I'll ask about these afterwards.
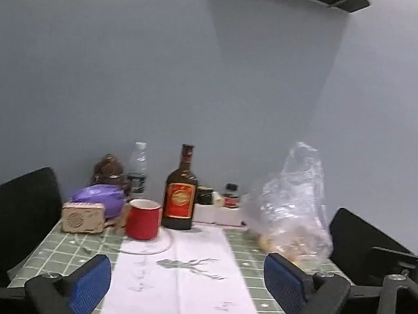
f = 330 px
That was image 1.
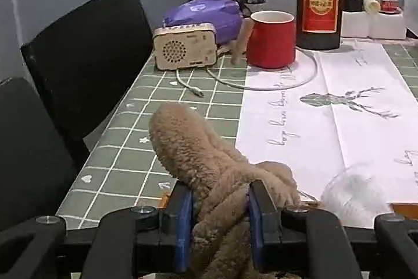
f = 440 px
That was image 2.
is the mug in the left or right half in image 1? left
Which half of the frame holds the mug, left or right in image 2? right
